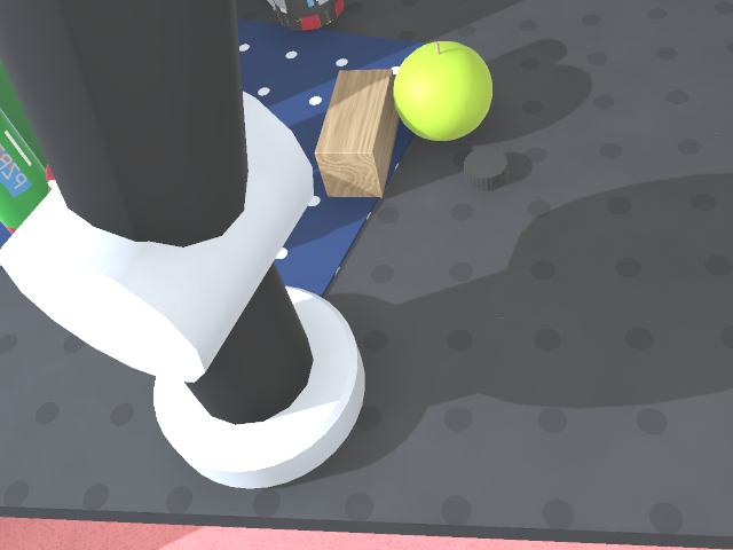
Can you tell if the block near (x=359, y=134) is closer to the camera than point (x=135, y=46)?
no

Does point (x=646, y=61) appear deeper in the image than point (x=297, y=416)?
yes

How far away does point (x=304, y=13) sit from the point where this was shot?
around 70.4cm

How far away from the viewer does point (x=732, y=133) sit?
around 55.5cm

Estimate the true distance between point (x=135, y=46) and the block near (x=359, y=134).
around 35.1cm

